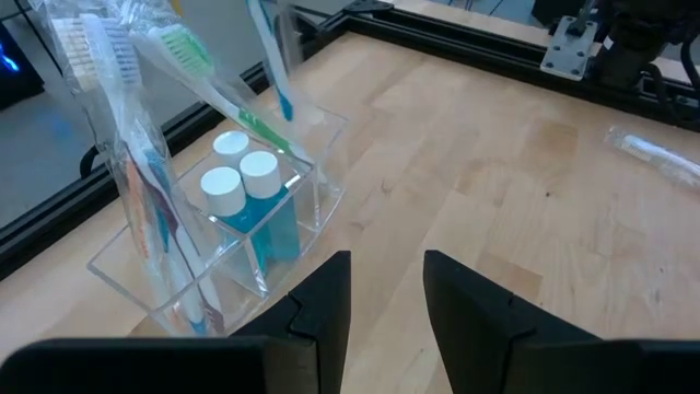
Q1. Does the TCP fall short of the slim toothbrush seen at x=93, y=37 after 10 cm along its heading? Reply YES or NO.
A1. NO

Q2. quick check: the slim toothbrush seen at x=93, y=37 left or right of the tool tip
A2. left

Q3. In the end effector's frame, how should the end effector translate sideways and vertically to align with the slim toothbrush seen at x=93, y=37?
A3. left 11.4 cm, up 6.9 cm

